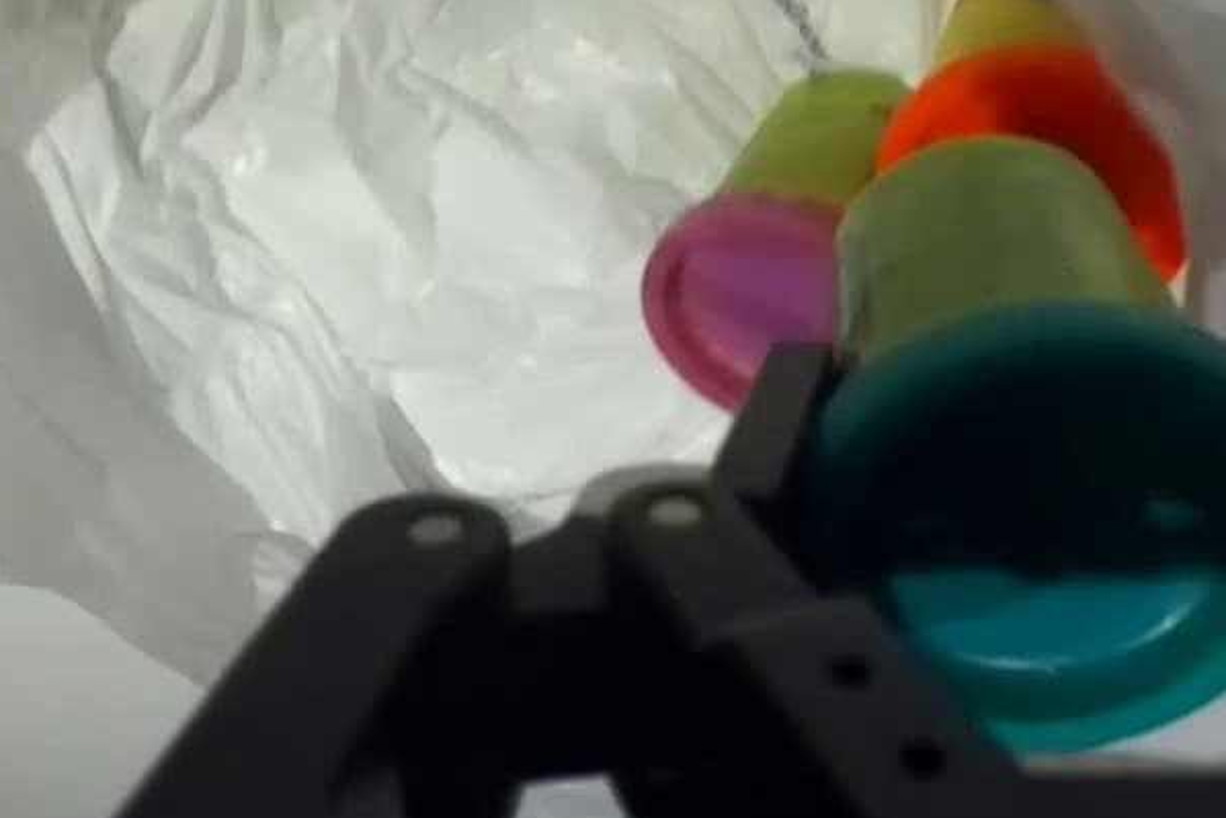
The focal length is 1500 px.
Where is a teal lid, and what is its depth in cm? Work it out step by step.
Pixel: (1056, 468)
Edges: (987, 312), (1153, 727)
Size in the image = √((1153 − 987)² + (727 − 312)²) = 447 px
Physical size ≈ 4.4 cm
Depth = focal length × physical size ÷ size in the image = 1500 × 4.4 ÷ 447 = 14.8 cm
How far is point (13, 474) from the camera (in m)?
0.33
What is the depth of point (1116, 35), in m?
0.22
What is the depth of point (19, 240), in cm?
32.0
